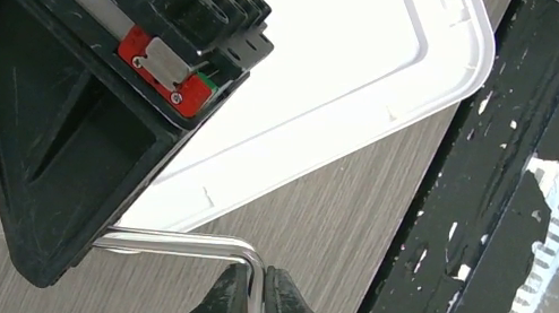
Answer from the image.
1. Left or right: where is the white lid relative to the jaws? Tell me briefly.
Looks like right.
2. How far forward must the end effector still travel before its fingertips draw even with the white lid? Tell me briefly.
About 208 millimeters along the axis.
